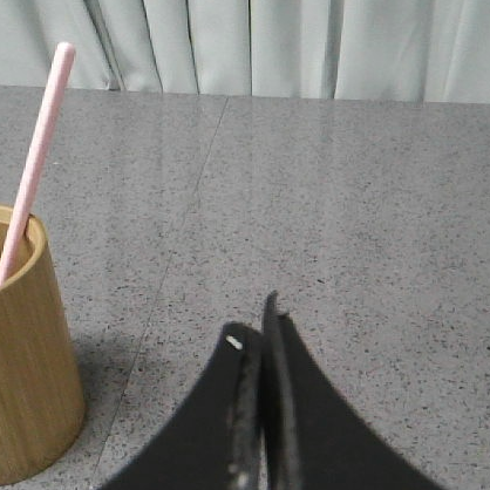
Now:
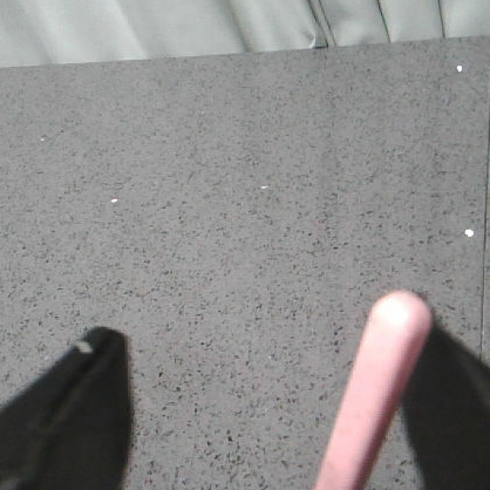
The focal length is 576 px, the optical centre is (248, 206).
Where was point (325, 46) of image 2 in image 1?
[117, 89]
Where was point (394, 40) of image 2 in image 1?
[166, 91]
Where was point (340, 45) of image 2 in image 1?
[128, 90]
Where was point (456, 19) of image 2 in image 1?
[206, 81]
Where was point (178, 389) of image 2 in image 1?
out of view
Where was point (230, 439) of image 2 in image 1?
hidden
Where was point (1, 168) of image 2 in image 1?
out of view
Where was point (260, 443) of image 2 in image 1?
hidden
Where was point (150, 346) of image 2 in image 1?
out of view
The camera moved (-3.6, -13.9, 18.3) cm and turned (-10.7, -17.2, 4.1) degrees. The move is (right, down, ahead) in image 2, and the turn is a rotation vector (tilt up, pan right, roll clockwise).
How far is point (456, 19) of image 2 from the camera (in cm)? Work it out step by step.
Match in image 1: (206, 81)
Lens distortion: small
With the camera's turn undone = (206, 81) rotated by (10.7, 17.2, -4.1) degrees = (371, -46)
Parallax in x = 371 - 456 = -85 px
Pixels from centre = 371 - 248 = 123 px
Depth = (focal length * move right - pixels from centre * move ahead) / parallax = (576 * (-3.6) - 123 * 18.3) / (-85) = (-2073.6 - 2250.9) / (-85) = -4324.5 / (-85) = 50.9 cm
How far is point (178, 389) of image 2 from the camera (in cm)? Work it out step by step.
Match in image 1: out of view, so can't triangulate
Depth ~ 32.9 cm
